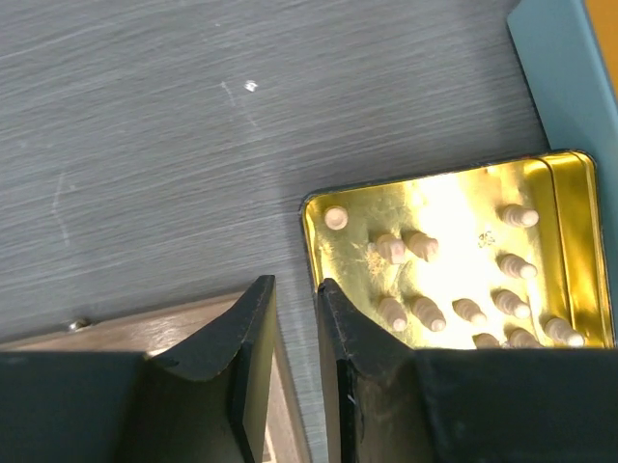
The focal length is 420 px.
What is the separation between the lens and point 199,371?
6.6cm

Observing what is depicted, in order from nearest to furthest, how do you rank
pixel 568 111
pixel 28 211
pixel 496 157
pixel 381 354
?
pixel 381 354 → pixel 568 111 → pixel 496 157 → pixel 28 211

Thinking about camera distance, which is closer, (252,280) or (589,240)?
(589,240)

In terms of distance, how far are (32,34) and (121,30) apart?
6.8cm

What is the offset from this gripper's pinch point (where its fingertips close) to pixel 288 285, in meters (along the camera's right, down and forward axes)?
(-0.010, 0.019, 0.155)

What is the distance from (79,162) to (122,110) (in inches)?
2.00

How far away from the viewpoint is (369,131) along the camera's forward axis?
0.293m

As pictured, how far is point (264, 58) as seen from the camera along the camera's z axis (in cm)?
29.4

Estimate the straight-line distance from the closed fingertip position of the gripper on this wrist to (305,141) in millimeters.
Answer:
170

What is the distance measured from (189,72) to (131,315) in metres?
0.185

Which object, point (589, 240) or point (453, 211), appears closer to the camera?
point (589, 240)

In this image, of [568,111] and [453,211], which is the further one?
[453,211]

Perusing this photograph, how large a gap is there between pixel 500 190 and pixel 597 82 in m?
0.089

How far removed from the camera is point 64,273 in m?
0.315

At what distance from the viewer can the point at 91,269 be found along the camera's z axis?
313 millimetres

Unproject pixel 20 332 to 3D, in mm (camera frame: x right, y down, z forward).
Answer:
(-227, 79, 320)

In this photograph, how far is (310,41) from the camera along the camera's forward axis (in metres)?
0.292

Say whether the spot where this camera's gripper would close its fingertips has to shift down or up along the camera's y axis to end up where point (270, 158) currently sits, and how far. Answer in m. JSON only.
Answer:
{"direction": "up", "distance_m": 0.072}

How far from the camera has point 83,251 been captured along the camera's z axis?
0.313 m

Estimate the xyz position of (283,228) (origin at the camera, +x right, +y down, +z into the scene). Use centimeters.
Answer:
(-1.9, -0.2, 30.2)

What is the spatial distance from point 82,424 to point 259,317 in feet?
0.237

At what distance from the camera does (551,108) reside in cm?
26.2

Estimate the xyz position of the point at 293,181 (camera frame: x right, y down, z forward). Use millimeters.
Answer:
(-11, -35, 299)

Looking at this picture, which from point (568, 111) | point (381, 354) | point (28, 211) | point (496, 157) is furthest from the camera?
point (28, 211)

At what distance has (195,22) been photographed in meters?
0.296

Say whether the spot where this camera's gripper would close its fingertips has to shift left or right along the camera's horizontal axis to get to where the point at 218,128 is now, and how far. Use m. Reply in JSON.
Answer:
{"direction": "left", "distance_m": 0.059}

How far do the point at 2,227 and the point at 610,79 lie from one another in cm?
40.6
